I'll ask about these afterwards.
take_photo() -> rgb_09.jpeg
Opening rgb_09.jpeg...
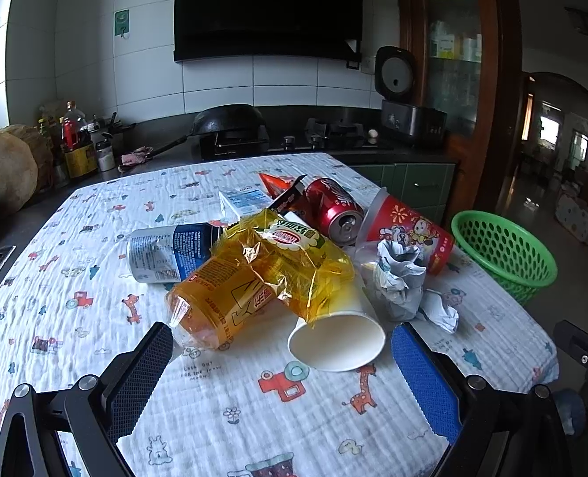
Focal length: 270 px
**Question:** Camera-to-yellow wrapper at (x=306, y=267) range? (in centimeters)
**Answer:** about 18.6 centimeters

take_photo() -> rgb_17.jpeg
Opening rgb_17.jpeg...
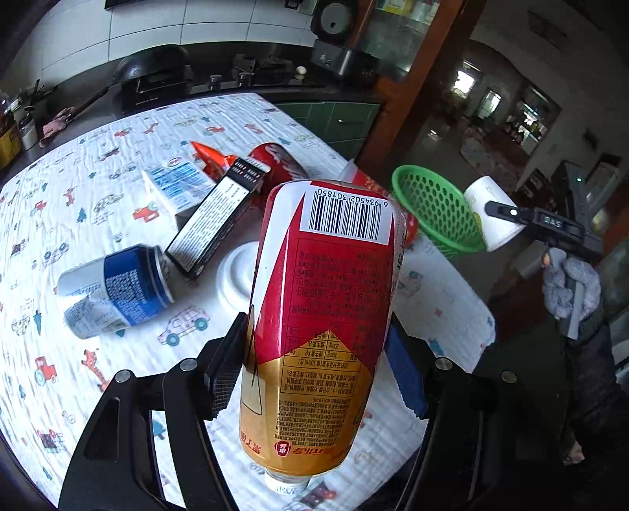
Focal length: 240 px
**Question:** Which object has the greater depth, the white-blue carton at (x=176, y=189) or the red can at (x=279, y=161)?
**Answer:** the red can

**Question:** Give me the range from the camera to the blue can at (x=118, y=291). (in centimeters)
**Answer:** about 13.8 centimeters

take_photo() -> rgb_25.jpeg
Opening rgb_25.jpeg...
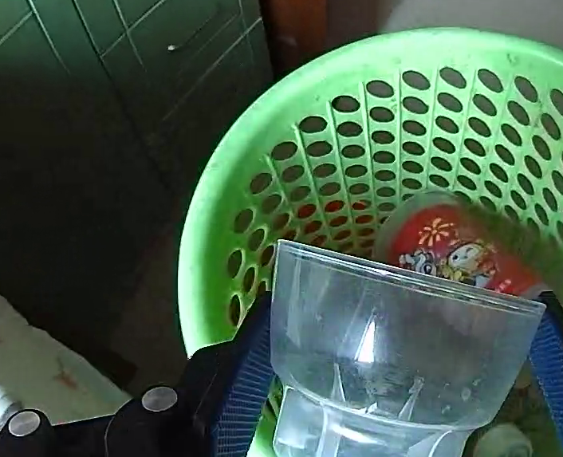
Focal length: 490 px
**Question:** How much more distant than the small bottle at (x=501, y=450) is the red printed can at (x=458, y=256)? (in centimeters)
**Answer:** about 7.5 centimeters

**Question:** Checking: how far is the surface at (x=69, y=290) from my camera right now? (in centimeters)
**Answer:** about 85.7 centimeters

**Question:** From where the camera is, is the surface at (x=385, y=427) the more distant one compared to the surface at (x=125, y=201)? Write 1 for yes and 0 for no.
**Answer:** 0

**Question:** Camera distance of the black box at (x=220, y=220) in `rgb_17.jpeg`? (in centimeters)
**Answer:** about 21.6 centimeters

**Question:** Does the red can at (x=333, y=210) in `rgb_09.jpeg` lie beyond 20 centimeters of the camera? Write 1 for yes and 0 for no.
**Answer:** 1

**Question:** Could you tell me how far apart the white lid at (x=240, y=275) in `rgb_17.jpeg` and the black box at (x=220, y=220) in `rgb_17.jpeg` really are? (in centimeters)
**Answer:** about 5.5 centimeters

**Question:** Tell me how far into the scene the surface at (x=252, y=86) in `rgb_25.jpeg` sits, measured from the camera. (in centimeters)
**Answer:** about 109.5 centimeters

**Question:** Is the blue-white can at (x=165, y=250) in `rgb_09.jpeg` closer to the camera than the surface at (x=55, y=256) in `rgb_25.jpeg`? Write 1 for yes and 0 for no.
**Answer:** 1

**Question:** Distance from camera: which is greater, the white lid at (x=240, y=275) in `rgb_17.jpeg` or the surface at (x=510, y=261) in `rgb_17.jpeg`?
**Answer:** the surface at (x=510, y=261) in `rgb_17.jpeg`

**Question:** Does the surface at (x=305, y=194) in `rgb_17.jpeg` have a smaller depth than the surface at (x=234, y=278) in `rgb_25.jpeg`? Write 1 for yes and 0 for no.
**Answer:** 1

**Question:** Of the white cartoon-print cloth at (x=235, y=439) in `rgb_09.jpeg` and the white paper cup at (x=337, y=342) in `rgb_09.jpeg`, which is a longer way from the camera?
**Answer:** the white paper cup

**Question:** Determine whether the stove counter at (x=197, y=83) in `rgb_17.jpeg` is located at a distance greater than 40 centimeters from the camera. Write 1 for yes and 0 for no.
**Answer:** 1

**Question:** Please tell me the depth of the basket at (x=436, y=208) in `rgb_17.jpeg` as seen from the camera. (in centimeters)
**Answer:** about 61.7 centimeters

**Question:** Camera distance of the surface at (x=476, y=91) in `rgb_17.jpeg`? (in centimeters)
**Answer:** about 345.1 centimeters

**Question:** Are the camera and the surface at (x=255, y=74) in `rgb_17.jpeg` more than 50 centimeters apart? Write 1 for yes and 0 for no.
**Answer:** 1

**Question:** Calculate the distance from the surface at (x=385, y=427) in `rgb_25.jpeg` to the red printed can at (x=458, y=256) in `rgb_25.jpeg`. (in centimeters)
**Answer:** about 22.6 centimeters

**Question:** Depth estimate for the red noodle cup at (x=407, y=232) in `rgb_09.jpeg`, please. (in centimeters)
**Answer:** about 30.6 centimeters

